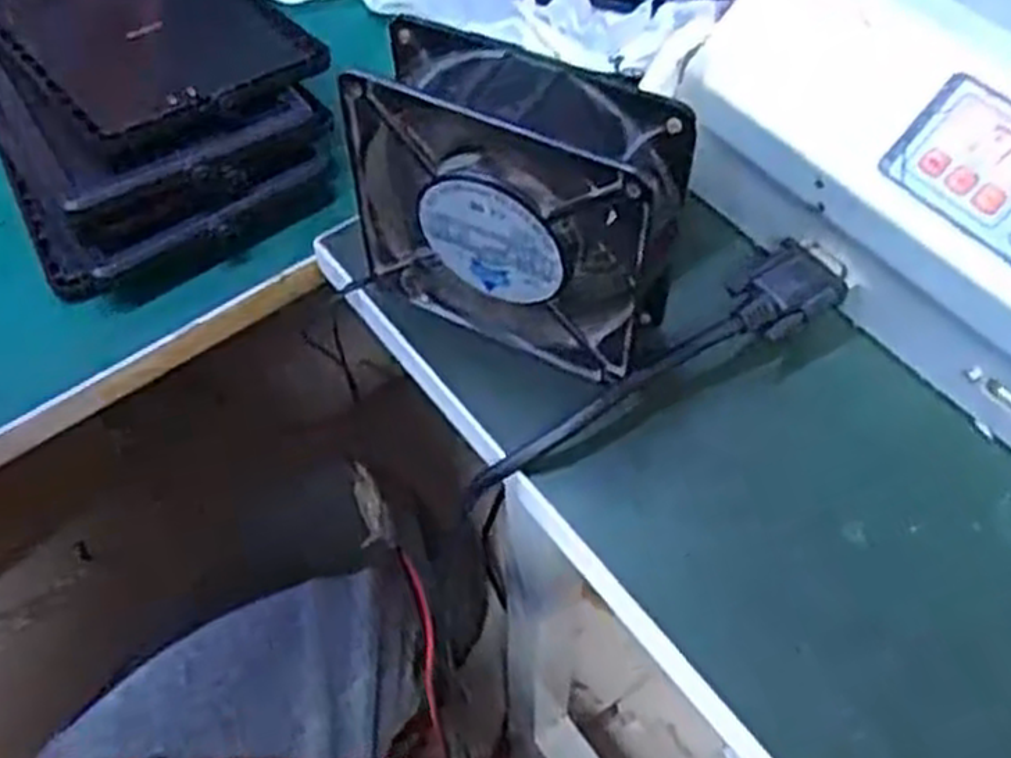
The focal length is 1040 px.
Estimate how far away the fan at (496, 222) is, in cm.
39.2
